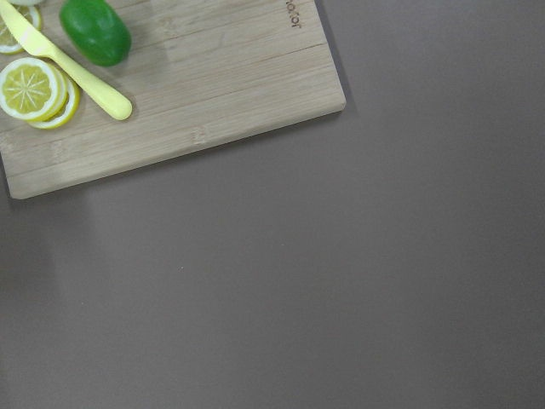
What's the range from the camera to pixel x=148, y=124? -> 38 cm.
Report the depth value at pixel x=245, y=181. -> 39 cm.
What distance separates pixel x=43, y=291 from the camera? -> 38 cm.
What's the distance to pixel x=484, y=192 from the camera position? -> 39 cm.
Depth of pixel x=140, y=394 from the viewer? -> 37 cm.
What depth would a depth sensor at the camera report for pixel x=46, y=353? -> 38 cm.
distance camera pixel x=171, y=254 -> 38 cm.
